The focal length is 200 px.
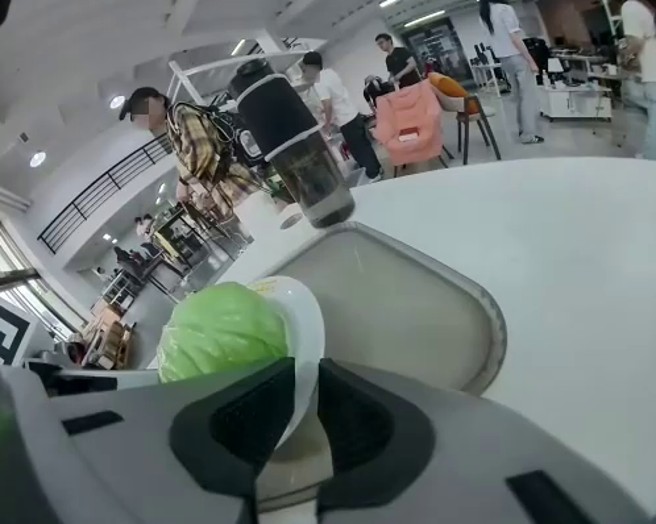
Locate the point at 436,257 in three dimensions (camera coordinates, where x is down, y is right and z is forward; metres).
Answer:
(-0.004, 0.103, 0.178)

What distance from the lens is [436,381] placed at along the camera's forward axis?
0.103 m

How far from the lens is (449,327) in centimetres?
12.3

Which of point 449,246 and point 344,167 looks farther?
point 344,167

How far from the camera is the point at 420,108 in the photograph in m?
1.569

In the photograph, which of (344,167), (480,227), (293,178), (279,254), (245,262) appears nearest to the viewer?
(480,227)

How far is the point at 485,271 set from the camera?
0.467 ft

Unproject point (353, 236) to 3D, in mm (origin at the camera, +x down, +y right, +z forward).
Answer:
(-33, 34, 258)

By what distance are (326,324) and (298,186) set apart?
196 mm

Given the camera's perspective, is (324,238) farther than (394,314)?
Yes

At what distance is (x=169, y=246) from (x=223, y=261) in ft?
2.774

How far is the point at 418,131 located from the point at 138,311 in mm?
4927

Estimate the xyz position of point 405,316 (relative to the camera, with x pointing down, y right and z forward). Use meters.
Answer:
(0.042, 0.059, 0.146)

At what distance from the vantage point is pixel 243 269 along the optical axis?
1.188 ft

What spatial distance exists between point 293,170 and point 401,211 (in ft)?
0.512

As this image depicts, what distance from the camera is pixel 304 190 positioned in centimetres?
27.6

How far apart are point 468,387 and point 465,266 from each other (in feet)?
0.328

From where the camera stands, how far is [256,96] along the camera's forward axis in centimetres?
18.9

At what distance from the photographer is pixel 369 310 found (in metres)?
0.166

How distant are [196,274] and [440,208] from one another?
9.343 ft

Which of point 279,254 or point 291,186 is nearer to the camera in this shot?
point 291,186

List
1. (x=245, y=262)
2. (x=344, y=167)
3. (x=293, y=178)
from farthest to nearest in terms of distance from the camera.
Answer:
(x=344, y=167)
(x=245, y=262)
(x=293, y=178)

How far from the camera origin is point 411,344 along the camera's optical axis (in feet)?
0.421
